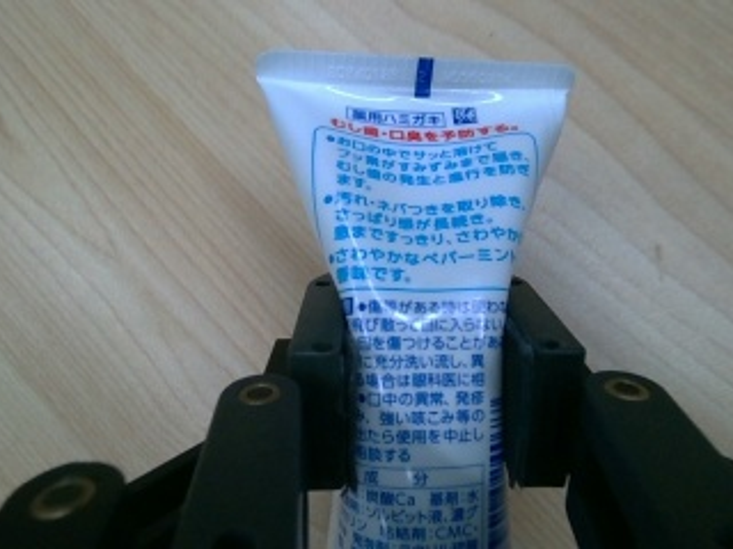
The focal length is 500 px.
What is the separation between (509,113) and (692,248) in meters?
0.08

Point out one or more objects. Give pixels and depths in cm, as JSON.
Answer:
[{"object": "tube", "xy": [418, 264], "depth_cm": 8.2}]

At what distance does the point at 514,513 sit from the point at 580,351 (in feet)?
0.19

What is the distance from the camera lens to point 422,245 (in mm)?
82

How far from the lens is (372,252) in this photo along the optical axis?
0.272ft

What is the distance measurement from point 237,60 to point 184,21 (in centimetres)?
2.1

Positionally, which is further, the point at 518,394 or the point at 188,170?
the point at 188,170

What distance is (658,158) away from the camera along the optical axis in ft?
0.44

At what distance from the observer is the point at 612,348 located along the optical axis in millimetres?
126

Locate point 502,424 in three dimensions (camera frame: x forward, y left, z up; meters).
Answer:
(0.084, -0.023, -0.025)

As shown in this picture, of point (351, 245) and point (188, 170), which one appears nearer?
point (351, 245)

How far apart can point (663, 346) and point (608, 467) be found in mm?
80

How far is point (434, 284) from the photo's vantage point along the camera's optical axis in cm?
8.2

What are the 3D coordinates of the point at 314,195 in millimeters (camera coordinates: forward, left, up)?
(85, 9, 13)

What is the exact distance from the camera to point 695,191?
132mm

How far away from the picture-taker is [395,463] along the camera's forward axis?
8.1cm

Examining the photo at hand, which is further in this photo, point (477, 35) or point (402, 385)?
point (477, 35)

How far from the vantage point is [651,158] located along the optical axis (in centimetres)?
13.4
